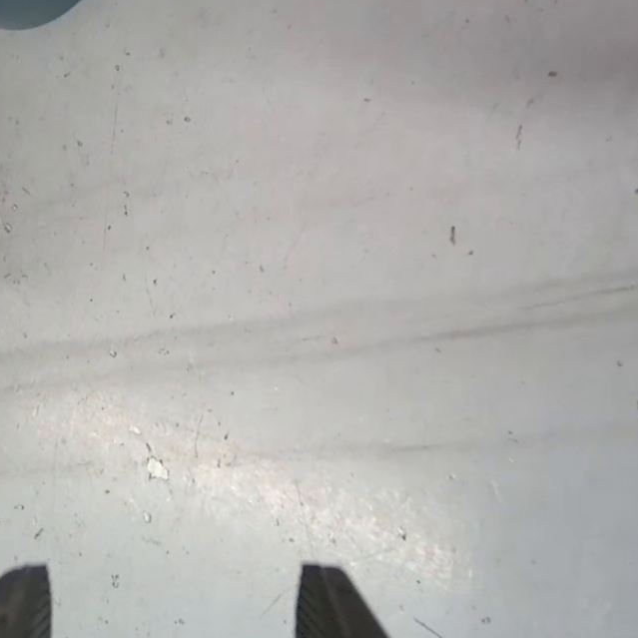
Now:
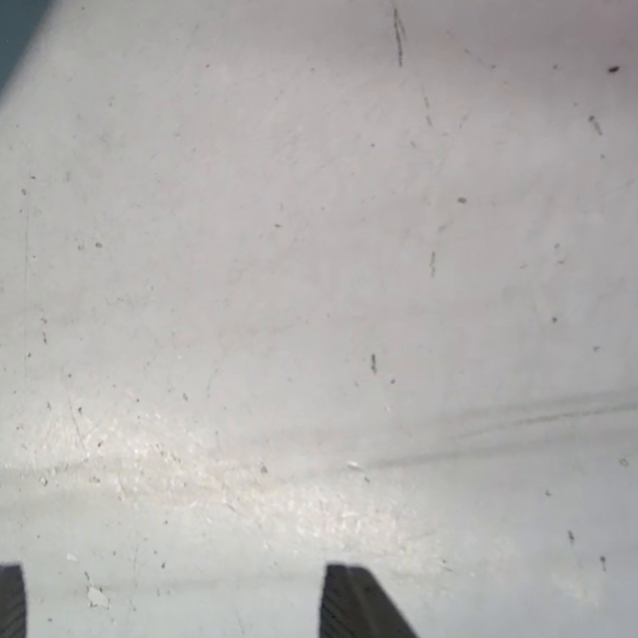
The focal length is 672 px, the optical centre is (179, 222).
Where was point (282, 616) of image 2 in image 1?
[340, 487]
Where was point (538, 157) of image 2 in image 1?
[630, 32]
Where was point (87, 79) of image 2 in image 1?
out of view
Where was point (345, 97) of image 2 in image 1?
out of view
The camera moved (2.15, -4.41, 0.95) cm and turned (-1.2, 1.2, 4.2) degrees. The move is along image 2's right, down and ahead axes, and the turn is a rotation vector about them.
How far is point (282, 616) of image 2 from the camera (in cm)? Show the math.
In image 1: (340, 487)
Lens distortion: small, but non-square pixels can throw off triangulation
Depth by eye ≈ 21.1 cm
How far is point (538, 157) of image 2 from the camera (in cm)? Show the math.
In image 1: (630, 32)
Lens distortion: small, but non-square pixels can throw off triangulation
Depth by eye ≈ 17.0 cm
